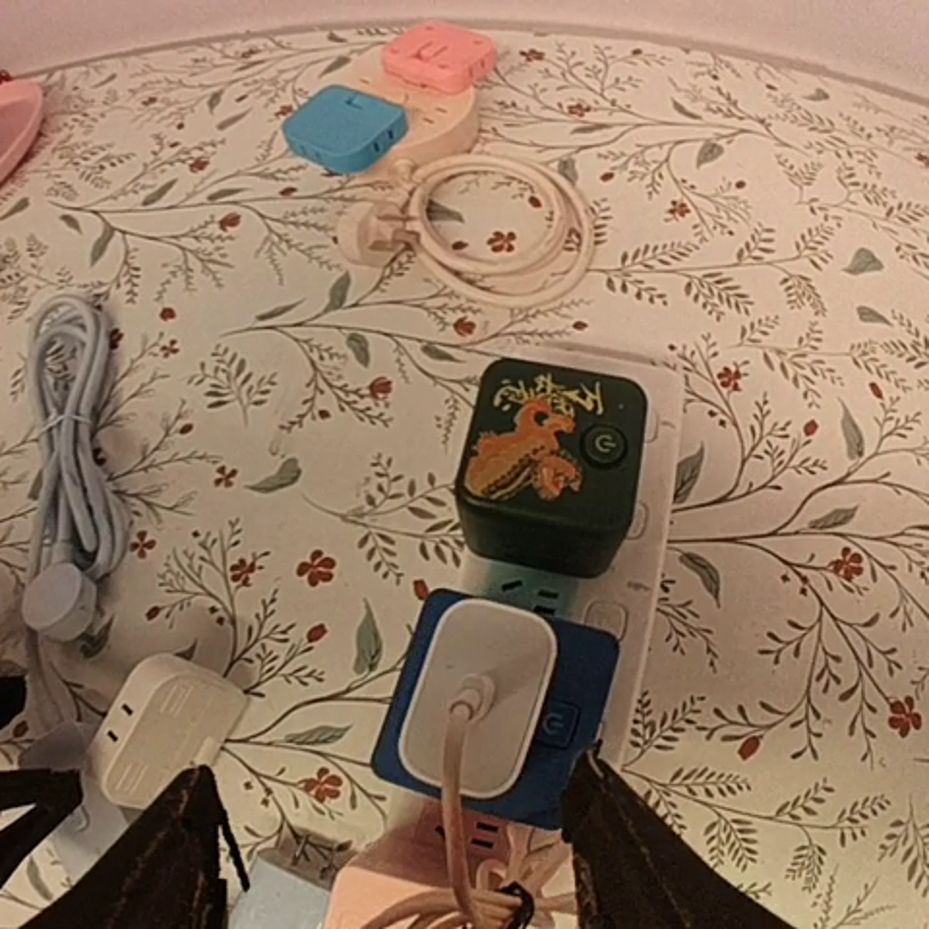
Q: From the viewpoint of someone looking back toward the camera, is the pink cube socket left of the white adapter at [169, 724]?
A: yes
Q: Which of the pink cube socket or the white adapter could be slid left, as the camera sees it, without getting any closer to the other?
A: the white adapter
Q: If the picture were mirrored top-to-bottom, would the white adapter then sit nearer the top edge than the pink cube socket?
A: yes
Q: If the camera may only move in a straight line, which of the pink cube socket or the white adapter is the shorter trip to bump?
A: the white adapter
Q: Should the photographer's focus distance for the white adapter be set nearer or farther compared with that for the pink cube socket?
A: nearer
